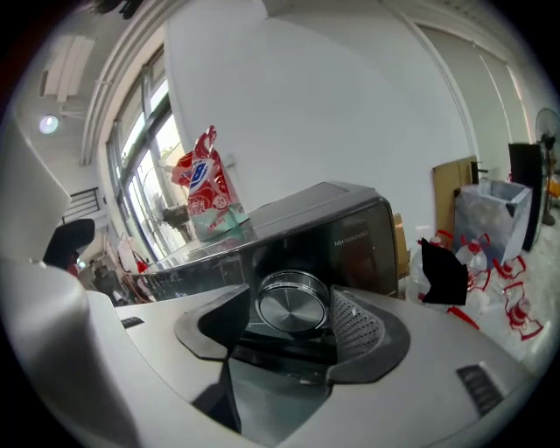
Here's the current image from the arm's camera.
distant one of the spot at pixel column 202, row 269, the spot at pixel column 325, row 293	The spot at pixel column 202, row 269.
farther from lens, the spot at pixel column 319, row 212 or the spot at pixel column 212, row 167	The spot at pixel column 212, row 167.
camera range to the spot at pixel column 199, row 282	13.7 cm.
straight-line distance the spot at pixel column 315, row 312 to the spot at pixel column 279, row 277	4.6 cm.
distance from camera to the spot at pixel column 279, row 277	11.3 cm.
